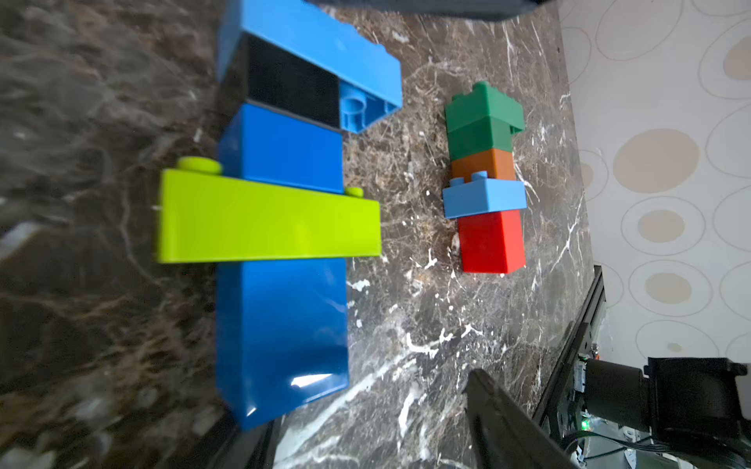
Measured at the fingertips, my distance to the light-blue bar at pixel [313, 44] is 10.9 cm.
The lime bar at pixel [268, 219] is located 6.6 cm from the end effector's fingertips.
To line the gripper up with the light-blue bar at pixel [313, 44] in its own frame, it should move 1.8 cm to the left and 10.1 cm up.
